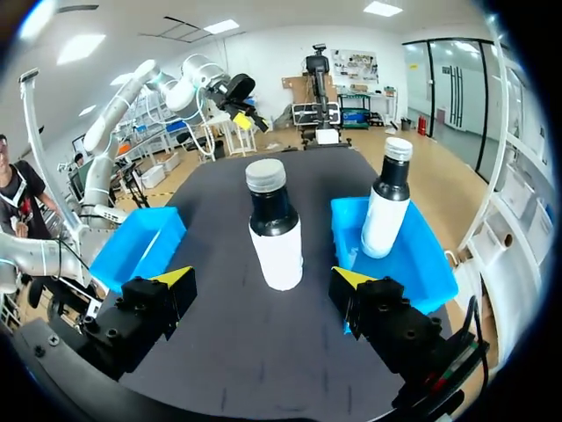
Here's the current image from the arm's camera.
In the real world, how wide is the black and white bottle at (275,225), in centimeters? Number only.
5.9
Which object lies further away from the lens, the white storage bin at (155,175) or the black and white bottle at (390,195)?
white storage bin
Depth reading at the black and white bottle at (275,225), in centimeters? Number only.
20.2
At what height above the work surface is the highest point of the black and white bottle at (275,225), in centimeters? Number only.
19.5
